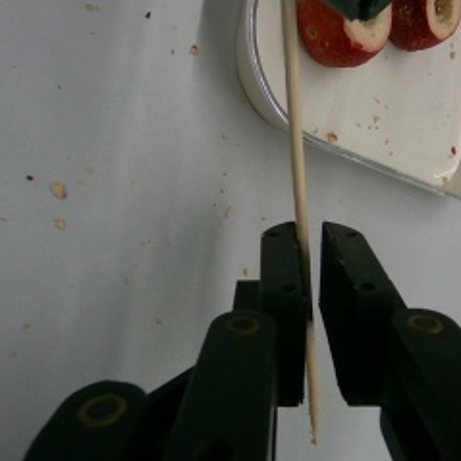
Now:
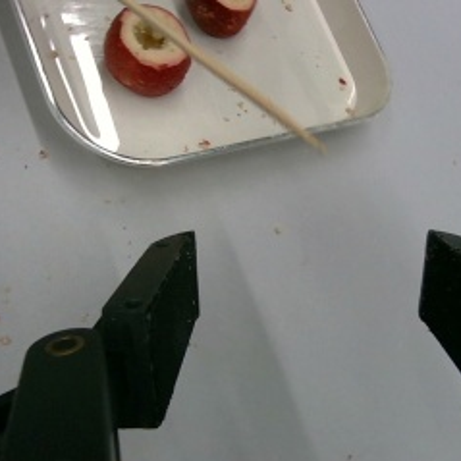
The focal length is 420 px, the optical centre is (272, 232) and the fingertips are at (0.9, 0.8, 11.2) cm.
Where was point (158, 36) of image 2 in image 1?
[371, 13]
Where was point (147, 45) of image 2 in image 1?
[358, 15]
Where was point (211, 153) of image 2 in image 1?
[338, 152]
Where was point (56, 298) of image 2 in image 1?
[130, 206]
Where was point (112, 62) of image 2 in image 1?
[314, 9]
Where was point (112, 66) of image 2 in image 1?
[310, 11]
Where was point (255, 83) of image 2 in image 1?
[395, 107]
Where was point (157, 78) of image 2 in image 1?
[343, 51]
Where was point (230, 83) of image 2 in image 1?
[380, 94]
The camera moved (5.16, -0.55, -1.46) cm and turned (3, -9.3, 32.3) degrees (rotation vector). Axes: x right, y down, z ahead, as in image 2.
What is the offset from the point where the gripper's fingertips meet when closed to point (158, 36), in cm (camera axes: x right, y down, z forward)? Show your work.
Match in image 1: (371, 13)
Lens distortion: small
Without the rotation = (371, 13) rotated by (-3, 9.3, -32.3) degrees = (309, -3)
Parallax in x = 309 - 158 = 151 px
Pixels from centre = 309 - 272 = 37 px
Depth = (focal length · move right - pixels from centre · move ahead) / parallax = (420 · 5.16 - 37 · (-1.46)) / 151 = (2167.2 - (-54.02)) / 151 = 2221.22 / 151 = 14.7 cm
Right of the camera = (x - centre x) · depth / focal length = (158 - 272) · 14.7 / 420 = -4.0 cm
Down from the camera = (y - centre y) · depth / focal length = (36 - 232) · 14.7 / 420 = -6.9 cm
Offset = (right, down, depth) - fingertips = (-4.0, -6.9, 14.7) - (0.9, 0.8, 11.2) = (-4.9, -7.7, 3.5) cm
Between the fingers? no
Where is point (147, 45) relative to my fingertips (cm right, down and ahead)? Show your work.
Match in image 1: (358, 15)
Lens distortion: small
Without the rotation = (358, 15) rotated by (-3, 9.3, -32.3) degrees = (299, 6)
Parallax in x = 299 - 147 = 152 px
Pixels from centre = 299 - 272 = 27 px
Depth = (focal length · move right - pixels from centre · move ahead) / parallax = (420 · 5.16 - 27 · (-1.46)) / 152 = (2167.2 - (-39.42)) / 152 = 2206.62 / 152 = 14.5 cm
Right of the camera = (x - centre x) · depth / focal length = (147 - 272) · 14.5 / 420 = -4.3 cm
Down from the camera = (y - centre y) · depth / focal length = (45 - 232) · 14.5 / 420 = -6.5 cm
Offset = (right, down, depth) - fingertips = (-4.3, -6.5, 14.5) - (0.9, 0.8, 11.2) = (-5.2, -7.3, 3.3) cm
Between the fingers? no
